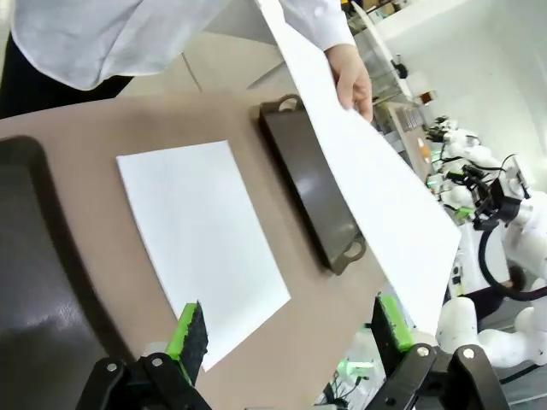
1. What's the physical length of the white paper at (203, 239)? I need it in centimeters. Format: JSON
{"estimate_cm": 29.6}
